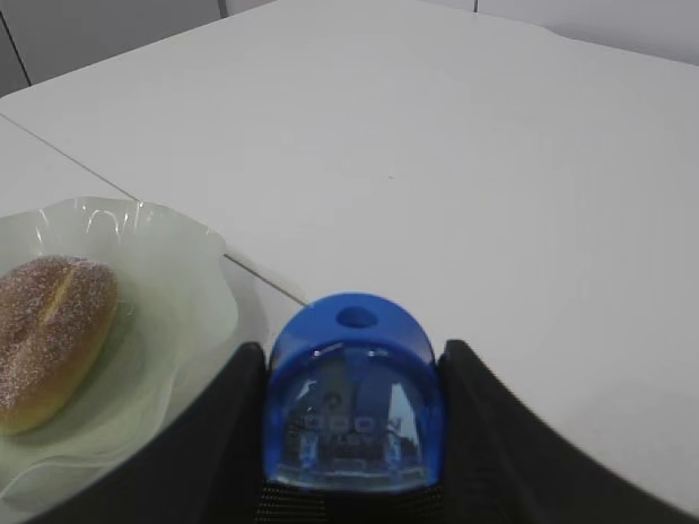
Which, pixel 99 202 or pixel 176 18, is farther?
pixel 176 18

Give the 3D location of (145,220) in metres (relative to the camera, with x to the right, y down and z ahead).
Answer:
(-0.139, -0.028, 0.379)

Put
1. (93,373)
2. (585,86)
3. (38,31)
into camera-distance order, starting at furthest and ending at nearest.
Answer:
(38,31), (585,86), (93,373)

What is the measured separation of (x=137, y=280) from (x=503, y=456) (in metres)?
0.349

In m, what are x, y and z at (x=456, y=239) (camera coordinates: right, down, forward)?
(0.082, -0.017, 0.424)

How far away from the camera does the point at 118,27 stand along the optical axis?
3.696ft

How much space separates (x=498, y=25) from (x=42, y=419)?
0.739m

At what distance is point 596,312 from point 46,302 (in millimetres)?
329

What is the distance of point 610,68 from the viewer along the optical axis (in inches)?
25.53

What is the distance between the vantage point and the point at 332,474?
0.109 m

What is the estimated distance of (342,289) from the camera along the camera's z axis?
1.274ft

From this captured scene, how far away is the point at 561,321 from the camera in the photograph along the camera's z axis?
35.8cm

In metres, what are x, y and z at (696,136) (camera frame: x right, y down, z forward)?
(0.329, -0.120, 0.524)

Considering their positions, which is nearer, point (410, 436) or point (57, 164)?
point (410, 436)

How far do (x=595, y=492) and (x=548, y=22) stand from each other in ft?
2.702

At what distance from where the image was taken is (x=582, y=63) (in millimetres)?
663

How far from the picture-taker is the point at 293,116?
0.594 m

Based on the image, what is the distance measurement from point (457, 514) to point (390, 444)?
0.017 m

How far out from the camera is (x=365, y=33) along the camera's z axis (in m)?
0.779

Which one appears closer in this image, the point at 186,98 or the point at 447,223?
the point at 447,223

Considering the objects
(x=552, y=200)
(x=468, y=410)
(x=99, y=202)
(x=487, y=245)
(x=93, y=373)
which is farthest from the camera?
(x=552, y=200)

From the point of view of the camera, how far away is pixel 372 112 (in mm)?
592

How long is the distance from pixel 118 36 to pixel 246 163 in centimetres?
80.9
